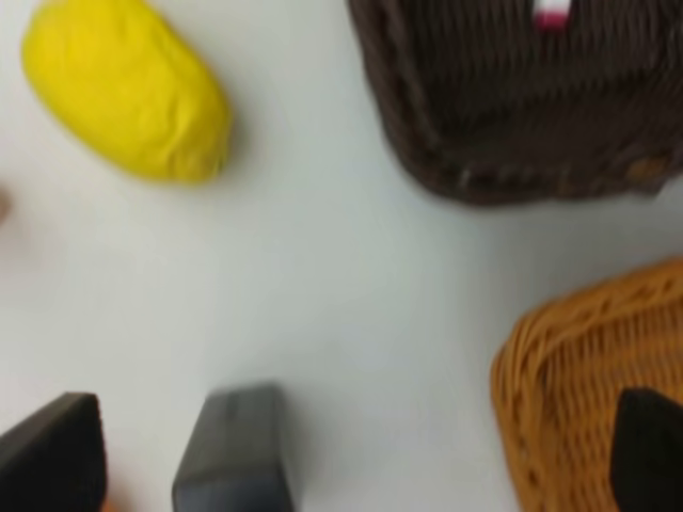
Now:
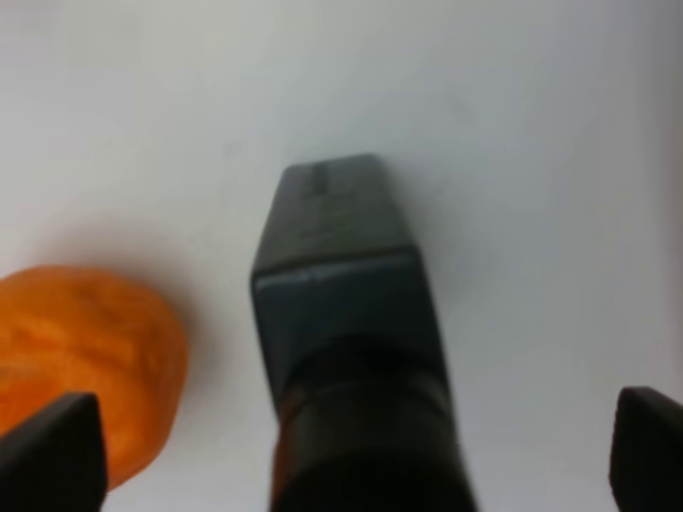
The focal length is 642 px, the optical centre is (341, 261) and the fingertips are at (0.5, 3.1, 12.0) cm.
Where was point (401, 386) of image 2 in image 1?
out of view
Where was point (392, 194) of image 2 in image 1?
[279, 418]
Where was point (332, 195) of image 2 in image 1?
[238, 420]
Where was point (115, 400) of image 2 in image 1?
out of view
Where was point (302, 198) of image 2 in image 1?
[217, 421]
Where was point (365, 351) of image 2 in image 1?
out of view
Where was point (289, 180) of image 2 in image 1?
[210, 406]
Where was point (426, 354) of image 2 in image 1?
out of view
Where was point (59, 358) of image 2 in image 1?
out of view
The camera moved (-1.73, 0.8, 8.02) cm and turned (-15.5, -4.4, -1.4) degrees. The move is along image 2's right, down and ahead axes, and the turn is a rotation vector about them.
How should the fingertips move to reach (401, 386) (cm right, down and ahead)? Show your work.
Same point in image 1: out of view, so can't triangulate
Depth by eye: about 10.6 cm
Right of the camera = (x - centre x) * depth / focal length = (401 - 341) * 10.6 / 642 = 1.0 cm
Down from the camera = (y - centre y) * depth / focal length = (386 - 261) * 10.6 / 642 = 2.1 cm
Offset = (right, down, depth) - fingertips = (1.0, 2.1, 10.6) - (0.5, 3.1, 12.0) = (0.5, -1.0, -1.4) cm
Is that point where the fingertips would close? maybe
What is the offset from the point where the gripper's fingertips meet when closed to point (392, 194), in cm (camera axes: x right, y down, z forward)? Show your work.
Same point in image 1: (279, 418)
Lens distortion: small
Corrected for the turn = (279, 418) rotated by (15.5, 4.4, 1.4) degrees = (328, 240)
Shift in x = 328 - 392 = -64 px
Pixels from centre = 328 - 341 = -13 px
Depth = (focal length * move right - pixels from centre * move ahead) / shift = (642 * (-1.73) - (-13) * 8.02) / (-64) = (-1110.66 - (-104.26)) / (-64) = -1006.4 / (-64) = 15.7 cm
Right of the camera = (x - centre x) * depth / focal length = (392 - 341) * 15.7 / 642 = 1.2 cm
Down from the camera = (y - centre y) * depth / focal length = (194 - 261) * 15.7 / 642 = -1.6 cm
Offset = (right, down, depth) - fingertips = (1.2, -1.6, 15.7) - (0.5, 3.1, 12.0) = (0.7, -4.7, 3.7) cm
Is that point where the fingertips would close? no
